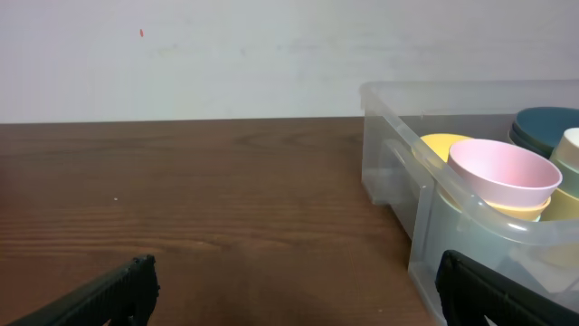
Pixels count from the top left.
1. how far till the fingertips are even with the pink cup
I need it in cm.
14.2 centimetres.
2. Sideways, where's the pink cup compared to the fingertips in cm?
Right: 17.6 centimetres.
